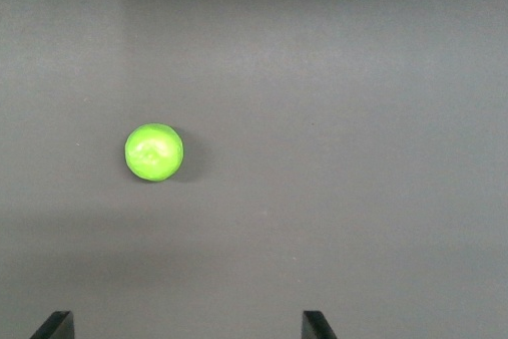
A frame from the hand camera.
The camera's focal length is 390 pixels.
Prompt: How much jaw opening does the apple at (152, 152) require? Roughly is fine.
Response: ~8 centimetres

